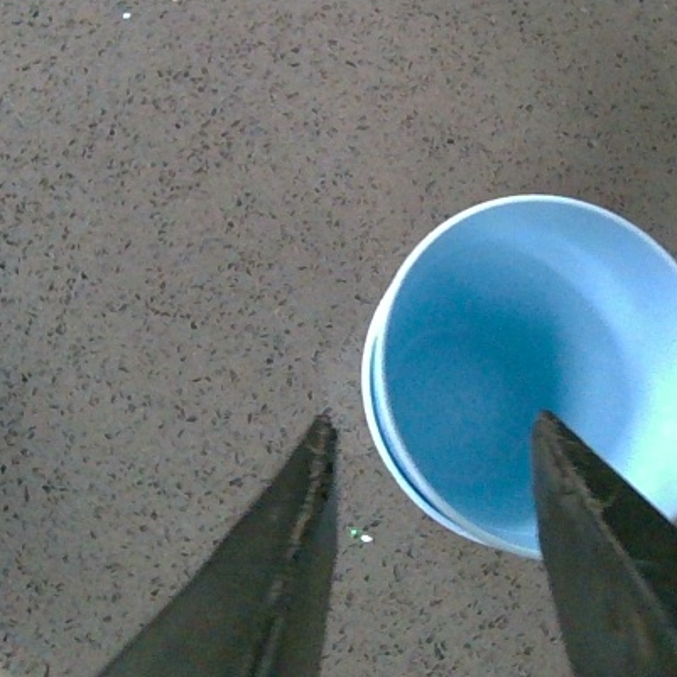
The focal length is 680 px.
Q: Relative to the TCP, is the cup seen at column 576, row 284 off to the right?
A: Yes
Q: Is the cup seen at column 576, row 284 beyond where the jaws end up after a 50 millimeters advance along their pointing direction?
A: Yes
